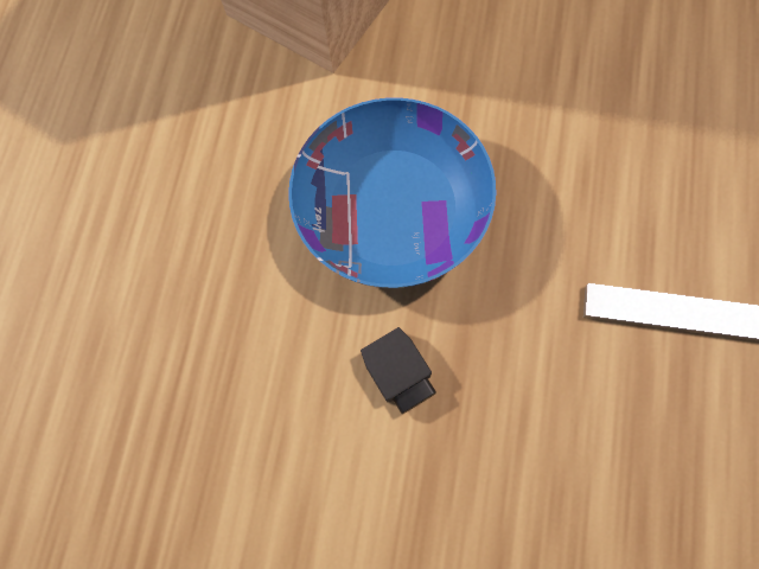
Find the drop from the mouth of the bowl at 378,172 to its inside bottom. About 18 millimeters.
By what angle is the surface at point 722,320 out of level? About 0°.
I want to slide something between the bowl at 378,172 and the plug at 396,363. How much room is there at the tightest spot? About 16 millimeters.
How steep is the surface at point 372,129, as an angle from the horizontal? About 47°.
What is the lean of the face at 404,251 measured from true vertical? About 90°.
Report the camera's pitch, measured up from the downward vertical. About 17°.
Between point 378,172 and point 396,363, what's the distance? About 83 millimeters.
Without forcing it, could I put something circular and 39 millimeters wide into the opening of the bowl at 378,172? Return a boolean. True
